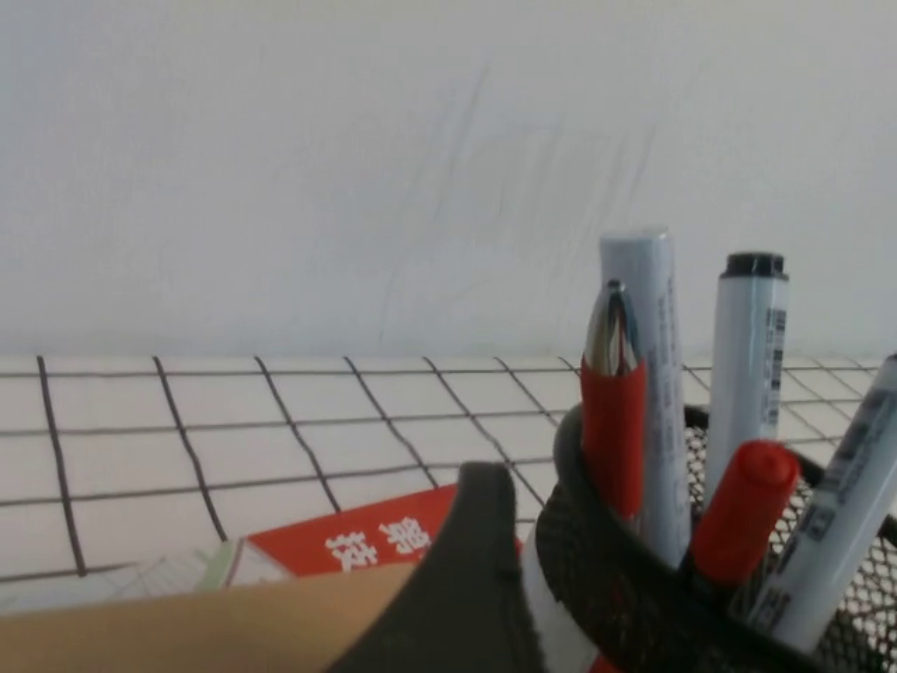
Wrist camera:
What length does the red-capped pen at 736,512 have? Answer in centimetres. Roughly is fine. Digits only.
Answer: 3
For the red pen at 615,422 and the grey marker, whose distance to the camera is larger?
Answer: grey marker
